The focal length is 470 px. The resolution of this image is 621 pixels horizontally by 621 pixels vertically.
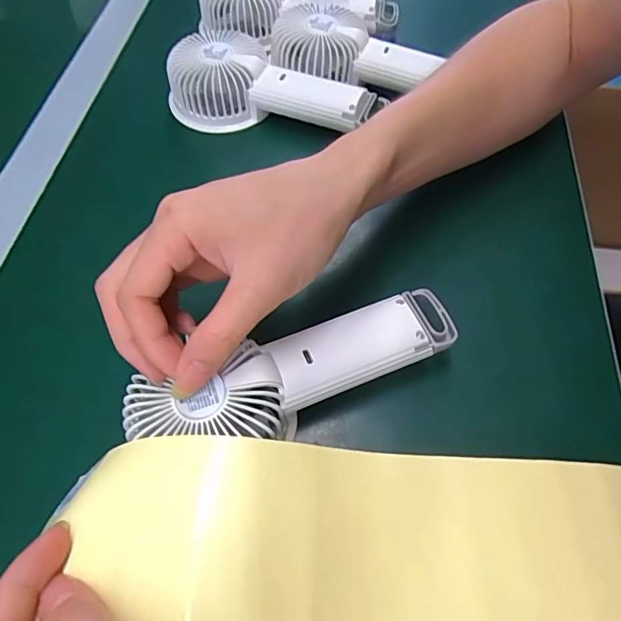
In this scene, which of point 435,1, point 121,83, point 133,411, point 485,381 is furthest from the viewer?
point 435,1

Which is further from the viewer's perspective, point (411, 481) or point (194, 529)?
point (411, 481)

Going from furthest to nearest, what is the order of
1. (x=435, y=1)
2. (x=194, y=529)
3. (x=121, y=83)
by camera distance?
(x=435, y=1) → (x=121, y=83) → (x=194, y=529)

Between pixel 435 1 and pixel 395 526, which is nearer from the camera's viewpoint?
pixel 395 526

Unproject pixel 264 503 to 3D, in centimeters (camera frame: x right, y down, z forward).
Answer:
(-2.0, 8.5, 20.7)

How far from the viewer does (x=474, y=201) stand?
340 mm

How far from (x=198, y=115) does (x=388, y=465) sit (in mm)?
301

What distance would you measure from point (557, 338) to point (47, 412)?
12.00 inches

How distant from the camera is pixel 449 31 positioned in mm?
1469

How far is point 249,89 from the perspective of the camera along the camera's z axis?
1.201 ft

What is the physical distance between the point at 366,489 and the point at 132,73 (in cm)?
42.3

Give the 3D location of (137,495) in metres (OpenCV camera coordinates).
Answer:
(-0.075, 0.081, 0.206)

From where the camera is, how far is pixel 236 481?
0.210 metres

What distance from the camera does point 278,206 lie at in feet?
0.686

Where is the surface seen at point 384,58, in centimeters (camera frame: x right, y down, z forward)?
(6.1, -20.6, 38.8)

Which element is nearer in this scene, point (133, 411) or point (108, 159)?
point (133, 411)

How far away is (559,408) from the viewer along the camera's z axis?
10.26 inches

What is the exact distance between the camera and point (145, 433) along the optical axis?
22.3 centimetres

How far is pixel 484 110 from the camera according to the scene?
0.956ft

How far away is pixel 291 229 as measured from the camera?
0.687 ft

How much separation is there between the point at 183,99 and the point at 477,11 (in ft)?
4.787

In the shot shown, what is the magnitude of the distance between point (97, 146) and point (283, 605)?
1.153 ft

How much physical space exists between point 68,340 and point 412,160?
0.756 feet
